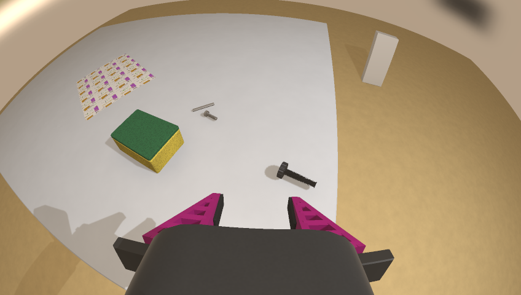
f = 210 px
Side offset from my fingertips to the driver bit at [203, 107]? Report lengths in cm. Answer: 10.9 cm to the left
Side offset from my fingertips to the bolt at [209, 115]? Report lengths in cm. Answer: 9.1 cm to the left
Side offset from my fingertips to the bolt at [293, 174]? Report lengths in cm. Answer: 4.7 cm to the right
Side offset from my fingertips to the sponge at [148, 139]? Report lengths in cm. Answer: 16.9 cm to the left
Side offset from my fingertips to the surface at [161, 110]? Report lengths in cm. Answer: 20.0 cm to the left
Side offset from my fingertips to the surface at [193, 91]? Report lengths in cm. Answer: 14.4 cm to the left
